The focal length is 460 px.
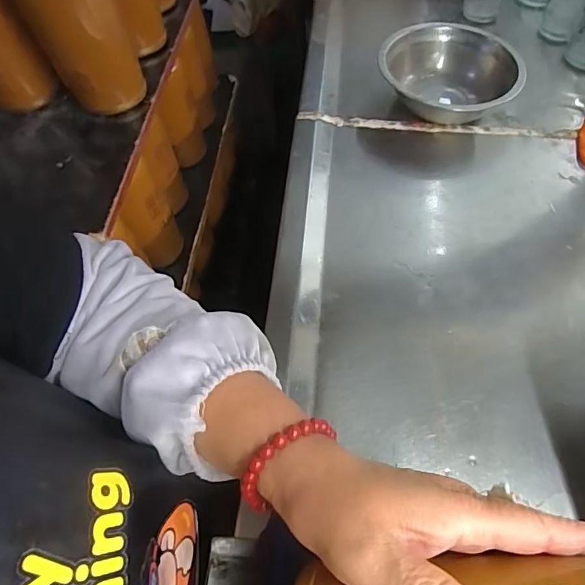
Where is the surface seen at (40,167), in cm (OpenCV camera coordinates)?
(-25.3, -12.8, 49.6)

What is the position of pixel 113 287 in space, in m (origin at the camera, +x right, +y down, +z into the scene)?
(-0.111, -0.003, 0.299)

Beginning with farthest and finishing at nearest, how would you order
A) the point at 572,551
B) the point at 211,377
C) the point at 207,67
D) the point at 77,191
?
the point at 207,67, the point at 77,191, the point at 211,377, the point at 572,551

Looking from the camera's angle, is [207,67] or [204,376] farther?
[207,67]

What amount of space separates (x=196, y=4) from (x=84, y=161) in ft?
1.19

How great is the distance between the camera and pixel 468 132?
0.52m

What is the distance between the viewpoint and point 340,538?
0.18 metres

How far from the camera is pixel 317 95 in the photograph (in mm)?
555

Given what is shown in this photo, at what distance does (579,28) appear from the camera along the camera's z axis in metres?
0.59

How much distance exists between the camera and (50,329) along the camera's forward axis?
10.97 inches

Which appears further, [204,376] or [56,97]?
[56,97]

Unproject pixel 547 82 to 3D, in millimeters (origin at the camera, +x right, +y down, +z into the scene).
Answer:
(345, -283, 589)

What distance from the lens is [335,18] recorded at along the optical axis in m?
0.73

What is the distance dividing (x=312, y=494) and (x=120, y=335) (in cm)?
15.5

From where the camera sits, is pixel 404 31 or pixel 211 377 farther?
pixel 404 31

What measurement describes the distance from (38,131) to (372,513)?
0.54 m

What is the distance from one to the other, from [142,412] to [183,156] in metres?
0.57

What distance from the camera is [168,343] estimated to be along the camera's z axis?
255 mm

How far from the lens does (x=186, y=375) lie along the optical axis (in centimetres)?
25.4

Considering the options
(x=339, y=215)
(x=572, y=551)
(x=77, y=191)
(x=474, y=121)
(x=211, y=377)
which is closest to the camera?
(x=572, y=551)

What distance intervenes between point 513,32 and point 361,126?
359mm

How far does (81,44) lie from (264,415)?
1.392 ft

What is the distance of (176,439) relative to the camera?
24.6 cm
